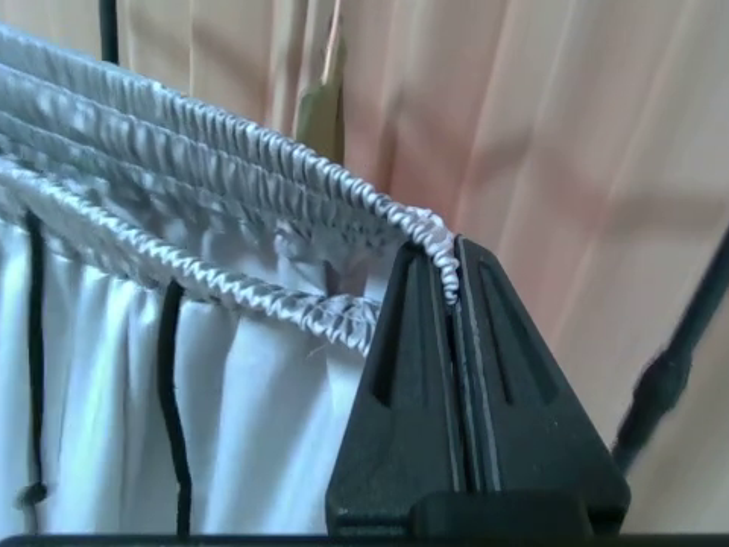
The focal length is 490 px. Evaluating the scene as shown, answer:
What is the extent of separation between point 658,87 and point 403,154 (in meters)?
0.278

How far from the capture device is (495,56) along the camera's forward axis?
50.1cm

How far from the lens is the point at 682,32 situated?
1.376ft

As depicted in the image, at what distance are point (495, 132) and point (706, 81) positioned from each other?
0.664 feet

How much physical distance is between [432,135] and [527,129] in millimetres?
110

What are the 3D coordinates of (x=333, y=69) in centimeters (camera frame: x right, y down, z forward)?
(-3.6, -24.0, 58.8)

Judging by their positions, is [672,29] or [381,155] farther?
[381,155]

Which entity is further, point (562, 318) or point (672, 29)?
point (562, 318)

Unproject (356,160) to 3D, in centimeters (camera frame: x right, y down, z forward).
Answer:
(-1.0, -14.2, 63.0)

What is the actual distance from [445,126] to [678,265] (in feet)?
0.976

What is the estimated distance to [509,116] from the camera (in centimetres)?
52.1

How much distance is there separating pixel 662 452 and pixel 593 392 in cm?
12.5

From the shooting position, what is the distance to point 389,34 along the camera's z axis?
21.30 inches

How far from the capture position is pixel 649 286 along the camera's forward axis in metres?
0.535

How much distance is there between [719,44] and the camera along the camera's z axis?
41.2 centimetres

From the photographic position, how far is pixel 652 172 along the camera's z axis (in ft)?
1.579

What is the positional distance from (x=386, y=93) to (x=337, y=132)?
8.3cm

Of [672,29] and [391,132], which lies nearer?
[672,29]

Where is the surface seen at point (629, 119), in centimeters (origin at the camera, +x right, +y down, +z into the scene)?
(26.2, -15.3, 46.9)

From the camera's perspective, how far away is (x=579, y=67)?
1.542 ft

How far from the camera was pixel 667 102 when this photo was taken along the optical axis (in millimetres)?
448
